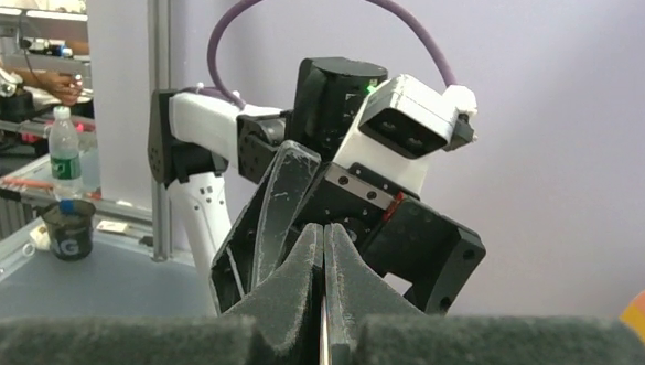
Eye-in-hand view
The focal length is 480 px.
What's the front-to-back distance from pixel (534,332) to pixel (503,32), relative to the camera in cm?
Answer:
64.8 centimetres
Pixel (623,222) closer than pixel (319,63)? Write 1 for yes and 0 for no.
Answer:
0
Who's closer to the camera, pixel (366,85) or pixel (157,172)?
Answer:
Pixel (366,85)
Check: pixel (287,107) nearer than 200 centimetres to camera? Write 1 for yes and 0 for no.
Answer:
1
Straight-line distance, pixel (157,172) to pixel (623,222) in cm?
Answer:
70.0 centimetres
